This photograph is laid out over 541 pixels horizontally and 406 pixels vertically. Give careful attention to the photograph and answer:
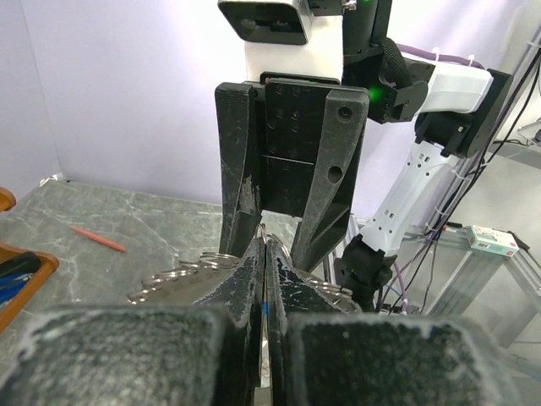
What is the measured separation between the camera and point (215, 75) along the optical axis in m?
0.724

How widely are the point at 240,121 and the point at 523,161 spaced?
88.8 cm

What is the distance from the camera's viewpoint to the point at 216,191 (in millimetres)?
900

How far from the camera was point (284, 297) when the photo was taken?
8.1 cm

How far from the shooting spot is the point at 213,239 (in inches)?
29.65

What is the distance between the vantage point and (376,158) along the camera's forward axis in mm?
819

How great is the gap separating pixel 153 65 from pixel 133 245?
39.3cm

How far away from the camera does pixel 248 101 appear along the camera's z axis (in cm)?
18.8

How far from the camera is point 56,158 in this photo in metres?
0.869

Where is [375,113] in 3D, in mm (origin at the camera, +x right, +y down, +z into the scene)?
(94, -81, 294)

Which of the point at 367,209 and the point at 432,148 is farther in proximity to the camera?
the point at 367,209

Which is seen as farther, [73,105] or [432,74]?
[73,105]

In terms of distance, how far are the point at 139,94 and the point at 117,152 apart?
0.579 ft

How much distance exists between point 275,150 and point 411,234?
789 millimetres

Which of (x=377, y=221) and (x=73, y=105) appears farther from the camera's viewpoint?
(x=73, y=105)

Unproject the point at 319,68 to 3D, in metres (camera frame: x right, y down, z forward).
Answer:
(0.028, -0.078, 0.189)

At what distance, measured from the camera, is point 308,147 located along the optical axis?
0.204 m

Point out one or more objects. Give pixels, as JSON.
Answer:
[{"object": "band", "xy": [185, 272]}]
